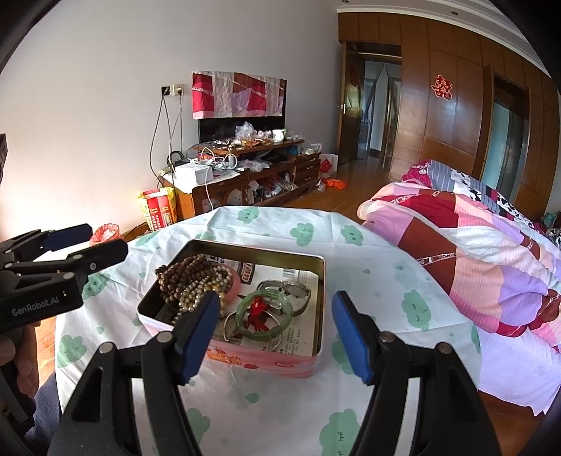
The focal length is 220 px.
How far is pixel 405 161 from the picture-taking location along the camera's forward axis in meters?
2.404

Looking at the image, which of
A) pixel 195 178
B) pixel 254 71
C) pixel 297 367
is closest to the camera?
pixel 297 367

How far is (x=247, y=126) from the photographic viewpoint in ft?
4.756

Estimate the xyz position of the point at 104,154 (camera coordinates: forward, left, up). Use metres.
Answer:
(0.964, 1.068, 0.535)

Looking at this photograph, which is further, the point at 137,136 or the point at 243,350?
the point at 137,136

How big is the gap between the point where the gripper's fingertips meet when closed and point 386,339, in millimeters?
74

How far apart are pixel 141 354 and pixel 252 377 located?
0.516ft

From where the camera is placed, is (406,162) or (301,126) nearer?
(301,126)

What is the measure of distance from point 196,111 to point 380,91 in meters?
4.015

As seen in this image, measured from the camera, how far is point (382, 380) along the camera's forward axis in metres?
0.051

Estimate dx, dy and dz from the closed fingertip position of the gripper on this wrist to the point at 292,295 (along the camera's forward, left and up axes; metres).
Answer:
(0.139, -0.023, -0.035)

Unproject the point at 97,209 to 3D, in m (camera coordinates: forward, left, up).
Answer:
(1.068, 1.176, 0.200)

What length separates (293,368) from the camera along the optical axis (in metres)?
0.171

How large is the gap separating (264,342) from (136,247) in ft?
0.917

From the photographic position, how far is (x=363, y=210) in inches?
31.16

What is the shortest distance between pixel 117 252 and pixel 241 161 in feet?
4.732

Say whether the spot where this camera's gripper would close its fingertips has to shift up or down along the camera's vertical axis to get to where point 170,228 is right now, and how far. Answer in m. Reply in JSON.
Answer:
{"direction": "up", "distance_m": 0.058}

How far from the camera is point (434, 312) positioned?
225 millimetres

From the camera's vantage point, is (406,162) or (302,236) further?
(406,162)

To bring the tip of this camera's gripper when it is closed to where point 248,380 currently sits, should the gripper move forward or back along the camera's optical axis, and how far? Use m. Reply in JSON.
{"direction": "forward", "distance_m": 0.051}

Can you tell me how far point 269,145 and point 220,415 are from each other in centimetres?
149.9

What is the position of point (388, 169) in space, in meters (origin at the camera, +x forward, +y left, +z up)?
(3.180, -1.967, 1.194)

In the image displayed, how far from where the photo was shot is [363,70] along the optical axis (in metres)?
2.597

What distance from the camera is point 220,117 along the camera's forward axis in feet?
4.311

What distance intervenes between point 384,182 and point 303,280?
3046 millimetres

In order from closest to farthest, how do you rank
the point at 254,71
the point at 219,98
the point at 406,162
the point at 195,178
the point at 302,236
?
the point at 302,236, the point at 195,178, the point at 219,98, the point at 254,71, the point at 406,162

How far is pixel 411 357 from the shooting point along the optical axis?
61 mm
